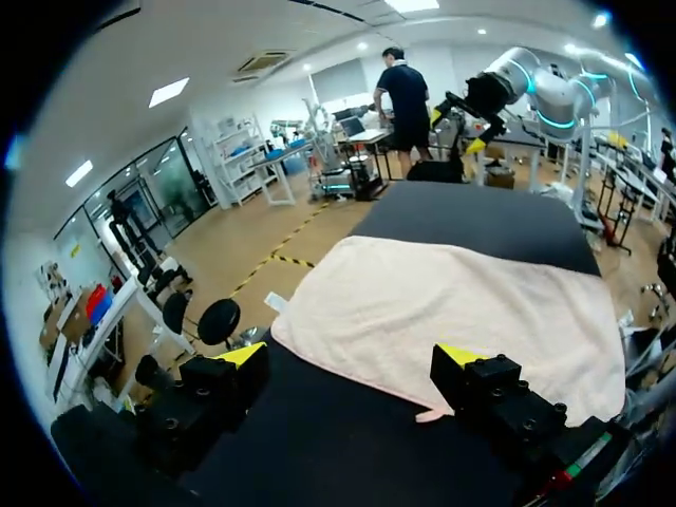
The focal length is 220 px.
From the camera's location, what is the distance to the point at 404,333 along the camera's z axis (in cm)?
33.2

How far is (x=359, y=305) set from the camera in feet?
1.303

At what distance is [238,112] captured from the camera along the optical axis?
2.719m

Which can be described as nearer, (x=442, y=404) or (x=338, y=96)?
(x=442, y=404)

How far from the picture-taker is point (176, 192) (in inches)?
120.37

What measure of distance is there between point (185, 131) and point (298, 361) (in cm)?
411.2

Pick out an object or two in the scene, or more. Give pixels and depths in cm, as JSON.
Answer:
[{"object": "towel", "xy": [454, 306], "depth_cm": 33.7}]

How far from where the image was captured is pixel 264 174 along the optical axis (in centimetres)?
353.6

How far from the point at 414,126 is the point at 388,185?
93.7 cm

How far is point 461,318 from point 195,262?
2.829 m

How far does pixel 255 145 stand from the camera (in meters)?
3.108

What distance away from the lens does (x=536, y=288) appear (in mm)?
300

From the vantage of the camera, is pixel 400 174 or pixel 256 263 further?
pixel 400 174

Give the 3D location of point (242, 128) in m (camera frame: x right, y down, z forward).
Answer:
(-1.661, -2.118, 2.810)

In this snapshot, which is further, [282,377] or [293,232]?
[293,232]

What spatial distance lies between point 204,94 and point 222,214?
82.84 inches

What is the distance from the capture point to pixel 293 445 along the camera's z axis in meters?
0.227

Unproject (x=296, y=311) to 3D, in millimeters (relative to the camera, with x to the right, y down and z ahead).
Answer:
(-99, 97, 423)
